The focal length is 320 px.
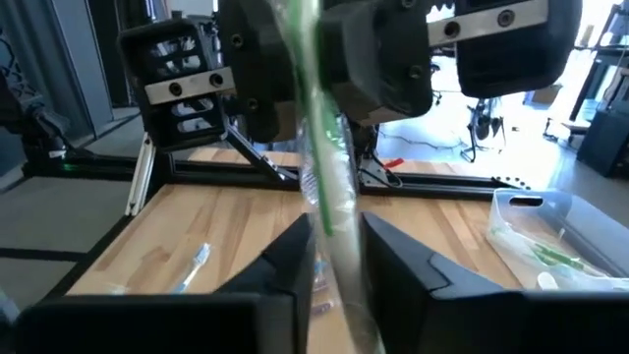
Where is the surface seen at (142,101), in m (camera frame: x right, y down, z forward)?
(-0.078, -0.033, 0.147)

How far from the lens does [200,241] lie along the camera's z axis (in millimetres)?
484

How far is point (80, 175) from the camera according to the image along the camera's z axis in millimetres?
637

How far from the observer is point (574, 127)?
328.9cm

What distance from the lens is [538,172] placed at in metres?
2.776

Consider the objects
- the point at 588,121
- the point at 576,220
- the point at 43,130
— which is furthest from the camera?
the point at 588,121

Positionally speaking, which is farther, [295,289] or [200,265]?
[200,265]

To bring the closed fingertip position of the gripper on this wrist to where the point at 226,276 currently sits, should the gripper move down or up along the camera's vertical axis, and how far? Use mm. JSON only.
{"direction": "down", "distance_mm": 118}

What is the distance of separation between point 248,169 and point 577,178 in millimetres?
3121

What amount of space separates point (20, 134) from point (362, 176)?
2.140 feet

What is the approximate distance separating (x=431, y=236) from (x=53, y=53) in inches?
118.22

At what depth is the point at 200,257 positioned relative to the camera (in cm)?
43.9

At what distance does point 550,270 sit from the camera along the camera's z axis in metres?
0.363

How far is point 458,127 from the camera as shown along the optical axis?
146.86 inches

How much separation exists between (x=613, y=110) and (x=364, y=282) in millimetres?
3802

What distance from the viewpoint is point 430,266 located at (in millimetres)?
68

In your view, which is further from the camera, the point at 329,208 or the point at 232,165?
the point at 232,165

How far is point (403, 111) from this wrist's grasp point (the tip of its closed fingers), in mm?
51

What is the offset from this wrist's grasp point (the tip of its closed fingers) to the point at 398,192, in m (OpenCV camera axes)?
(0.159, 0.018, 0.525)

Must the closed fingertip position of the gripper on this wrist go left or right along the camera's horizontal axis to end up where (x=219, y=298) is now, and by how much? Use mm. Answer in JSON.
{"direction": "left", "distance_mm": 21}

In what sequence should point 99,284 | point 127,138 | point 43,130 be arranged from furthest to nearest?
point 127,138
point 43,130
point 99,284

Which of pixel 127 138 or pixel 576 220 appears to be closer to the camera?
pixel 576 220

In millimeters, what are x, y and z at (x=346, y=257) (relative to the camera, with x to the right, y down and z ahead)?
(9, 22, 86)

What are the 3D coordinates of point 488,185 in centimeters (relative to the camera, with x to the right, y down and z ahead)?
(36.9, 2.4, 66.9)

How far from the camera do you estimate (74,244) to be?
1665mm

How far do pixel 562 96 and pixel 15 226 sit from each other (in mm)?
5026

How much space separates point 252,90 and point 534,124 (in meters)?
4.365
